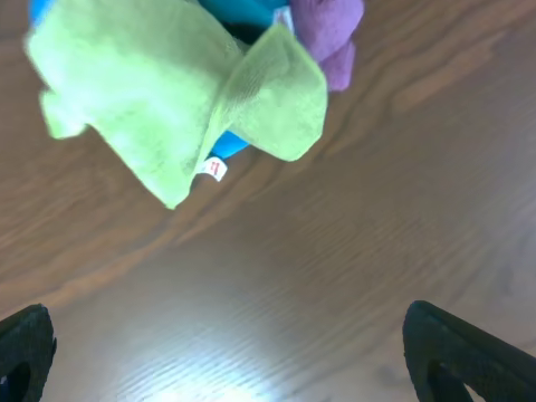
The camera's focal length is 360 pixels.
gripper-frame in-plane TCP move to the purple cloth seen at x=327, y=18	Right: 7 cm, then up: 8 cm
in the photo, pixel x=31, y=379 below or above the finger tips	Below
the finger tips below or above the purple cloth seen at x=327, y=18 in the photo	Below
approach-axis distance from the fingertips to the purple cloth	20 cm
